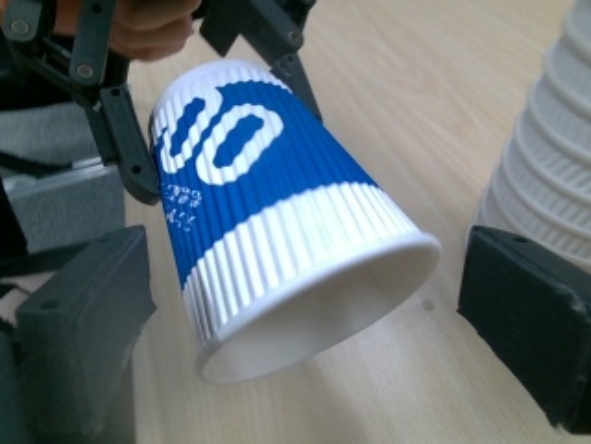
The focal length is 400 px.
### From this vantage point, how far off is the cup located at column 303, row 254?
approx. 86 mm

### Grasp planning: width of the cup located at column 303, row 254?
approx. 60 mm

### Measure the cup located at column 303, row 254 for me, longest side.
approx. 98 mm

